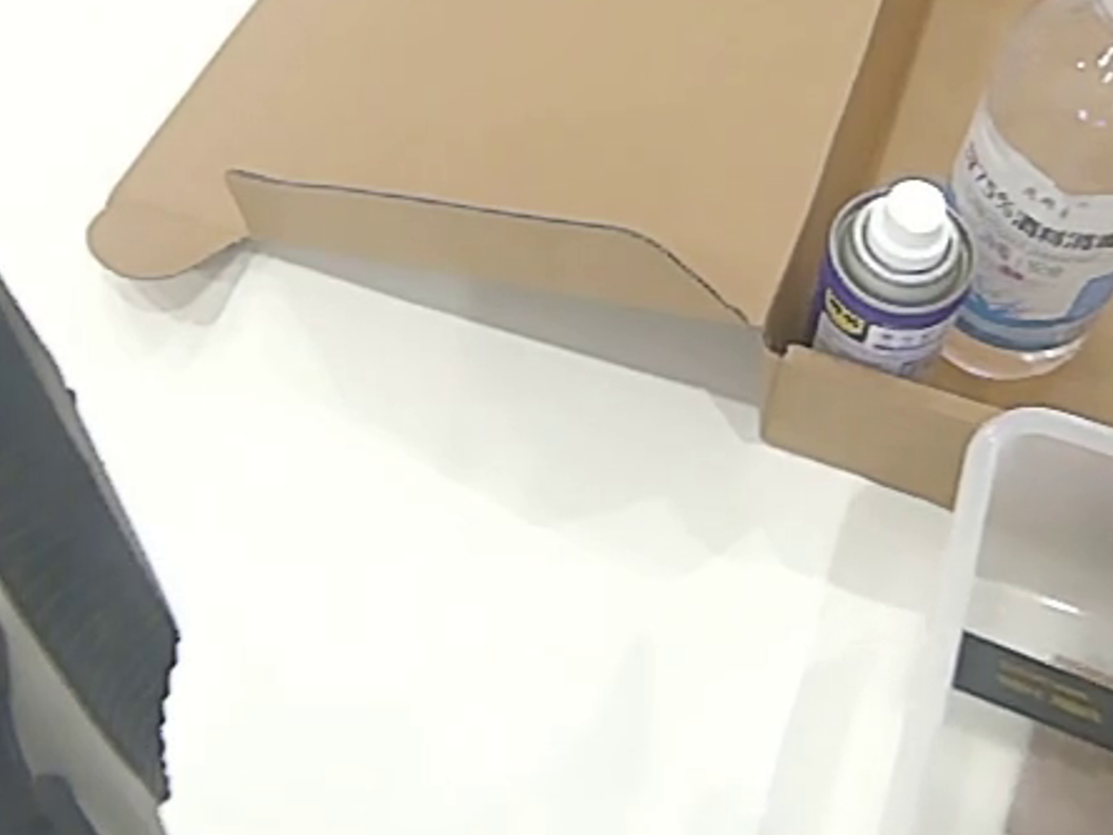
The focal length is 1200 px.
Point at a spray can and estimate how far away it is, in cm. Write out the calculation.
Location: (896, 256)
Endpoints: (826, 258), (963, 287)
Apparent span = √((963 − 826)² + (287 − 258)²) = 140 px
True span ≈ 4.0 cm
Depth = focal length × true span ÷ apparent span = 1200 × 4.0 ÷ 140 = 34.3 cm
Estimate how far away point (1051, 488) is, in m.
0.344
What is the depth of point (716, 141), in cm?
42.0
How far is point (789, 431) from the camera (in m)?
0.404
